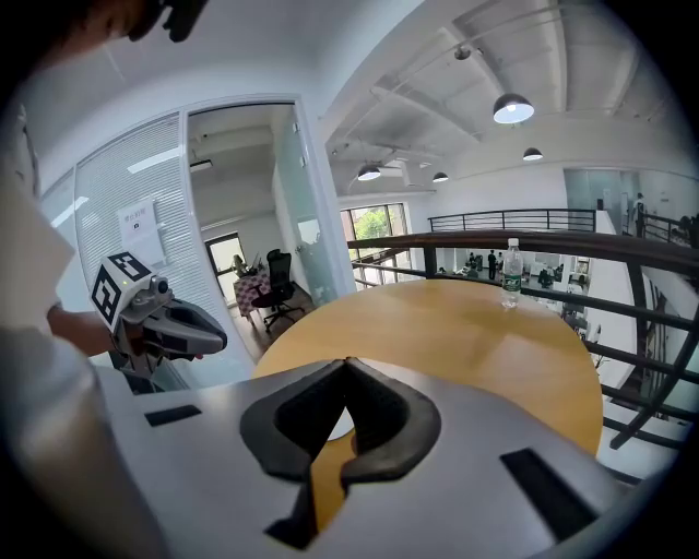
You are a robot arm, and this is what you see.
Q1. Where along the depth axis is the spot at (273, 325), counting from the camera in metres? Format: JSON
A1. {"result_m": 2.34}

Q2. Where along the depth axis is the spot at (326, 209), counting from the camera in metres? Format: JSON
A2. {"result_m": 1.30}

Q3. Where along the depth axis is the spot at (413, 197), counting from the camera in metres? Format: JSON
A3. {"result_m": 5.84}

Q4. Where along the depth axis is the spot at (305, 354), counting from the camera in metres? Format: JSON
A4. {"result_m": 0.49}

